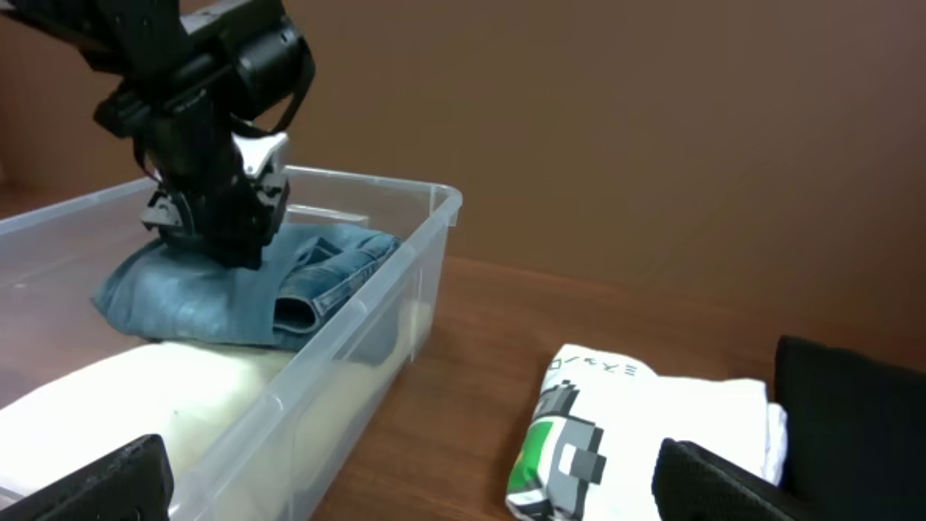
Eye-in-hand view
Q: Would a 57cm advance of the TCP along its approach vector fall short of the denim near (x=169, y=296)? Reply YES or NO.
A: NO
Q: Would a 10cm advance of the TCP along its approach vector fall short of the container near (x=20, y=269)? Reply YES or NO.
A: YES
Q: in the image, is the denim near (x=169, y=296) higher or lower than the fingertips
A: In the image, the denim near (x=169, y=296) appears higher than the fingertips.
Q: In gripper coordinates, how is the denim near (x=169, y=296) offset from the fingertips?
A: Shift 19.0cm left, 9.6cm down and 25.7cm forward.
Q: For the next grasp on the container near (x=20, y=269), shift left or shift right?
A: left
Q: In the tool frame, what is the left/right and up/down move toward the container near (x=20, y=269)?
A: Move the gripper 28.3cm left and 6.7cm down.
